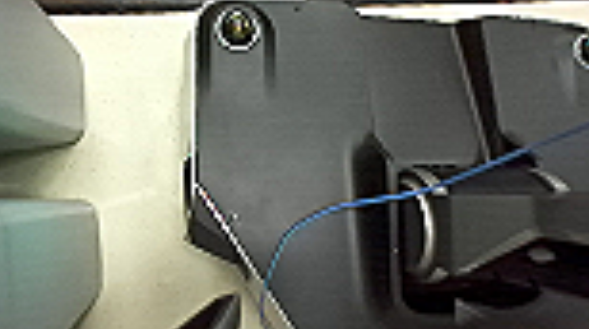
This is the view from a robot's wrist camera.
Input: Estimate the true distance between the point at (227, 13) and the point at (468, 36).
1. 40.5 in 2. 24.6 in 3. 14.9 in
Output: 3
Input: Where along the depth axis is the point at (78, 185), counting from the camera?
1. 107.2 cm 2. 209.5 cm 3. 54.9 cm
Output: 3
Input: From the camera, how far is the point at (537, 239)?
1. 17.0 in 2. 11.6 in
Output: 2
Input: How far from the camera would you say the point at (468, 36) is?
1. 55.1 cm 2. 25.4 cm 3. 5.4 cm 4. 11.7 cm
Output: 1
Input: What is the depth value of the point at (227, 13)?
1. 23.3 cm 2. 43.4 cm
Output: 2
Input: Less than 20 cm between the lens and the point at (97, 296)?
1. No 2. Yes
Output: 1
